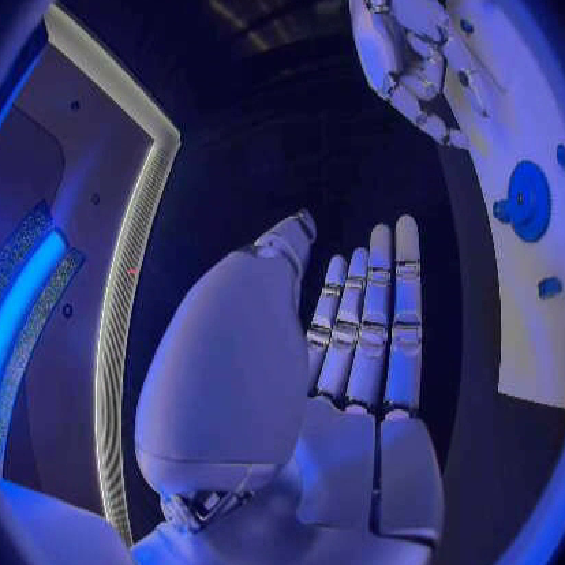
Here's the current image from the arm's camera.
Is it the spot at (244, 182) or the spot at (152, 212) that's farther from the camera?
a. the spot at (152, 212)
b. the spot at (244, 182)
a
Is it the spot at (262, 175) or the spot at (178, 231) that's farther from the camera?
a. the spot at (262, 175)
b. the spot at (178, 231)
b
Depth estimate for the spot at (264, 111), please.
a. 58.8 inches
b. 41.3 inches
b
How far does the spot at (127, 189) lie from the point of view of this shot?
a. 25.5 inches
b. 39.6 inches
b
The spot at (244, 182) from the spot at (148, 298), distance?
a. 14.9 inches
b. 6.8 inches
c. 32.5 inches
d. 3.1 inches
c
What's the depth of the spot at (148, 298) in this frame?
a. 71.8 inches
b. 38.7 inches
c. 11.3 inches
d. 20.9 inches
b
